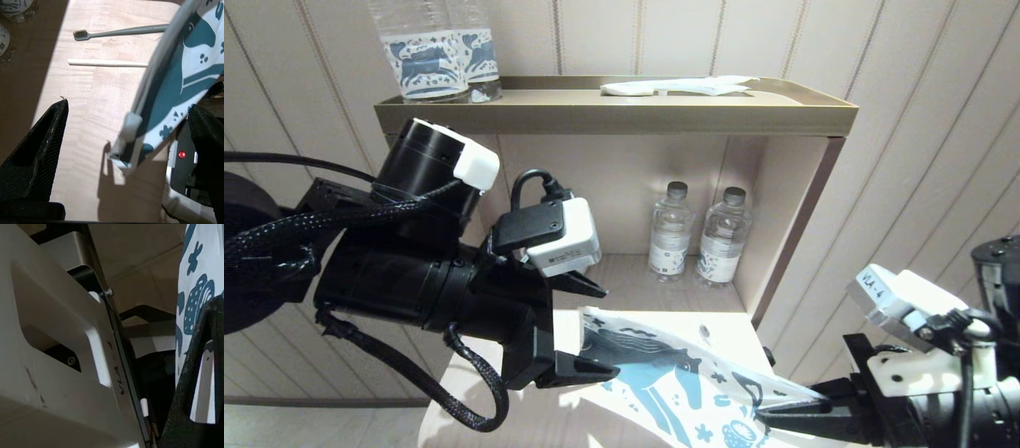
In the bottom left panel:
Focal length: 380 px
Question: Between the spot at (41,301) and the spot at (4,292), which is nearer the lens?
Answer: the spot at (4,292)

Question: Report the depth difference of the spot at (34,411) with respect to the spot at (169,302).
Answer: -919 millimetres

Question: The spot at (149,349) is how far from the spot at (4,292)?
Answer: 607 millimetres

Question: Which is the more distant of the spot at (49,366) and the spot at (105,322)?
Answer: the spot at (105,322)

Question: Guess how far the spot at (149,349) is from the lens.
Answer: 827 millimetres

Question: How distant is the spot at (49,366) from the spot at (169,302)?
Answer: 920 millimetres

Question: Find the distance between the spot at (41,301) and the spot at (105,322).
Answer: 123 millimetres

